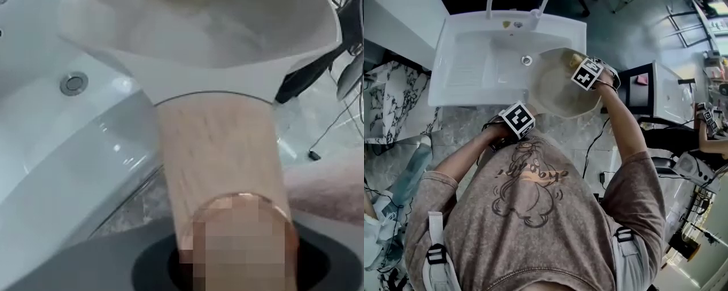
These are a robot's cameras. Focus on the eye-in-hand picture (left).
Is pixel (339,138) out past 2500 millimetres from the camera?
nope
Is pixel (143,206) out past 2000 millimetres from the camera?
nope
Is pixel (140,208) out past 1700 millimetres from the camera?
nope
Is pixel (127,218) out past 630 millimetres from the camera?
yep
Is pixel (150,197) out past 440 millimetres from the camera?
yep
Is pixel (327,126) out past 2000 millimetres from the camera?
nope
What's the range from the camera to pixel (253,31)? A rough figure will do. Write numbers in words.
one hundred ninety-eight millimetres
